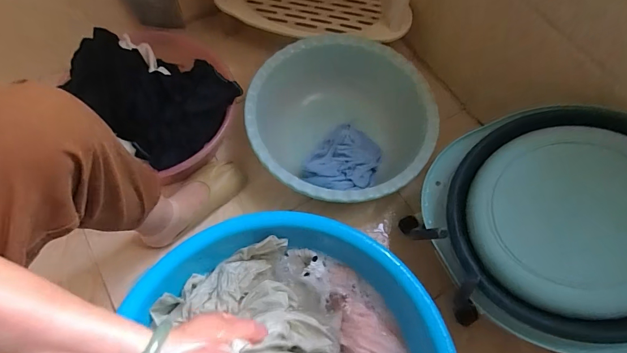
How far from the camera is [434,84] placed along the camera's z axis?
0.919 metres

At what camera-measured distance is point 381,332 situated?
0.598 meters

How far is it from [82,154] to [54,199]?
0.154 ft

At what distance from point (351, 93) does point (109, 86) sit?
0.495 metres

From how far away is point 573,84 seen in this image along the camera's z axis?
0.638 meters

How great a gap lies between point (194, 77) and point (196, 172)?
0.632 feet

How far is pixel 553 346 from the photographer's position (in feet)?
1.656

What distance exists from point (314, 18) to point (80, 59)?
513 mm

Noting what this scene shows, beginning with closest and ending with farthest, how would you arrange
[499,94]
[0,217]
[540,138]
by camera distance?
[0,217] < [540,138] < [499,94]

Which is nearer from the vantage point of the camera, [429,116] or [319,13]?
[429,116]

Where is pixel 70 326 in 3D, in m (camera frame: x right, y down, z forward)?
(-0.194, 0.120, 0.293)

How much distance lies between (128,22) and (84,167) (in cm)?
64.2

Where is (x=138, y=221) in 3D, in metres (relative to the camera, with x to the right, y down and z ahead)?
(-0.254, 0.066, 0.533)

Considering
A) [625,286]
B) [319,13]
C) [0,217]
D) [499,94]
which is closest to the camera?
[0,217]

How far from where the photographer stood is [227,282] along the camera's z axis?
595 millimetres

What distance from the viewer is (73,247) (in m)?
0.719

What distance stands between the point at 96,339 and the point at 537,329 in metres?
0.533

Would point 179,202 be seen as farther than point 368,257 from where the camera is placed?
Yes

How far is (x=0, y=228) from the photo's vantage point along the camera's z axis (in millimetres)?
300

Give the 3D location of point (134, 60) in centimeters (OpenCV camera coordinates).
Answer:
(-33.9, -21.9, 69.3)

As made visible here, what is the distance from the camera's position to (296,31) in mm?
865

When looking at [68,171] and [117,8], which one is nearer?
[68,171]

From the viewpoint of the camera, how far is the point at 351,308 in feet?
2.006
